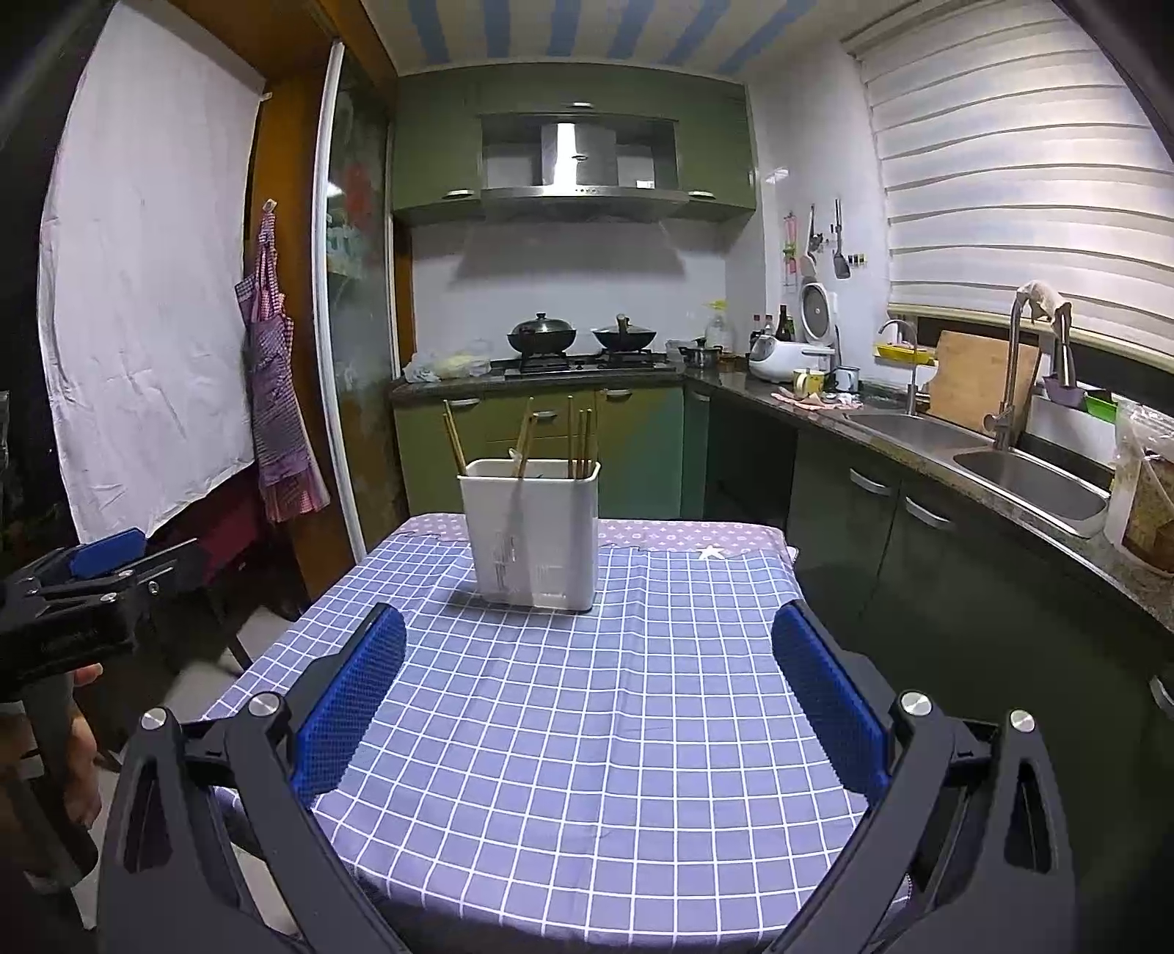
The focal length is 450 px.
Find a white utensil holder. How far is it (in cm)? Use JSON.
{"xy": [532, 525], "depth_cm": 46.5}
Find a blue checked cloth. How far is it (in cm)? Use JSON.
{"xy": [621, 773], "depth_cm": 29.2}
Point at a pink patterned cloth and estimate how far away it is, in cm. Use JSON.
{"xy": [646, 534], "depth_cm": 66.8}
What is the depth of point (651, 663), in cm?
41.1
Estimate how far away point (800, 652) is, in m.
0.096
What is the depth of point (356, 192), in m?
1.325
